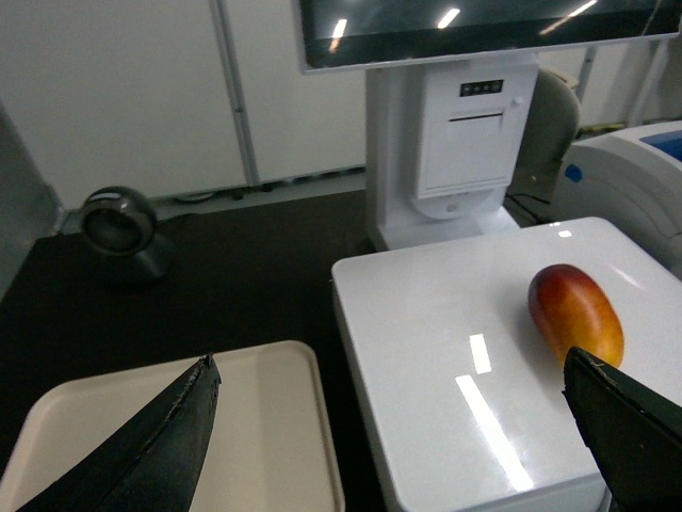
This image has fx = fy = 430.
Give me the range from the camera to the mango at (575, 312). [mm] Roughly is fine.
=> 352
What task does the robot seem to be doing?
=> Probably moving fruit between a scale and a tray
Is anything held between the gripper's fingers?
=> No, nothing is held.
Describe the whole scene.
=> A reddish-orange mango sits on a shiny white platform in front of a white machine with a screen, which looks like a weighing scale. To the left, an empty beige tray lies on a black surface, with a dark rounded device behind it. Two dark gripper fingers reach in from the bottom corners, and pale panels line the background.
